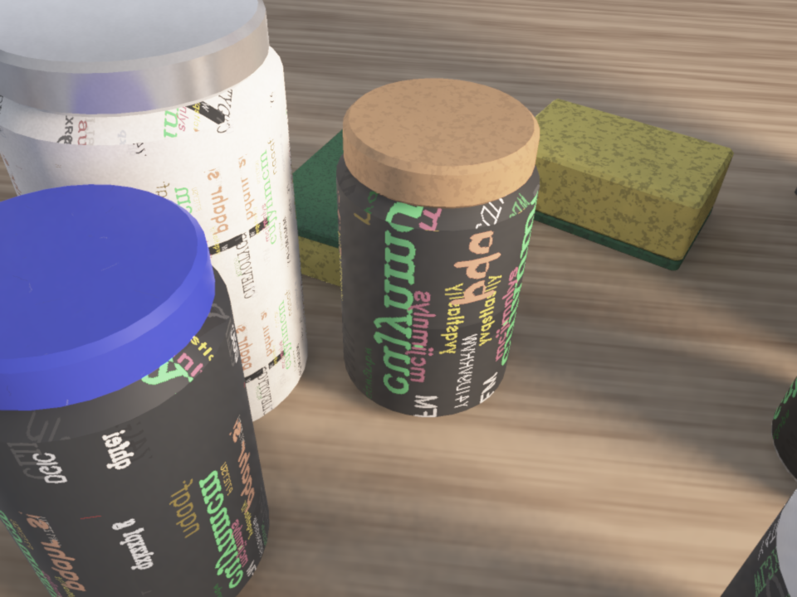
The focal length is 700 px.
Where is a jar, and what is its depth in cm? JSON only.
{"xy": [433, 240], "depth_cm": 21.9}
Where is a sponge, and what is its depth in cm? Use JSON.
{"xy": [625, 182], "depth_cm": 34.6}
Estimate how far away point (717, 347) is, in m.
0.317
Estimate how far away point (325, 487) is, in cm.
25.8
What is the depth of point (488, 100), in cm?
23.9
